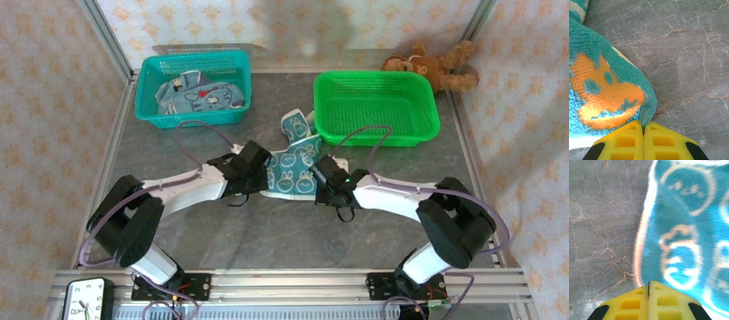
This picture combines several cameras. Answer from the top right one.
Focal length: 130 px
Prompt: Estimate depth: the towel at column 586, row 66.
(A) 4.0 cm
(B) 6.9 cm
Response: (B) 6.9 cm

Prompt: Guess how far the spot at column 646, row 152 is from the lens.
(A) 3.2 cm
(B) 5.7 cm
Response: (B) 5.7 cm

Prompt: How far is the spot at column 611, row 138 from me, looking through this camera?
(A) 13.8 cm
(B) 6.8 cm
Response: (B) 6.8 cm

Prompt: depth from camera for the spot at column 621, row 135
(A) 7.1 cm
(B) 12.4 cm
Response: (A) 7.1 cm

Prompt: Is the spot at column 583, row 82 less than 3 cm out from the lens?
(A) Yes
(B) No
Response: (B) No

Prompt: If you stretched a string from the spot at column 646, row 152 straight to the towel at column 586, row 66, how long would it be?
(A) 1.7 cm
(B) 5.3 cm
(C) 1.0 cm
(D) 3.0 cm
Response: (B) 5.3 cm

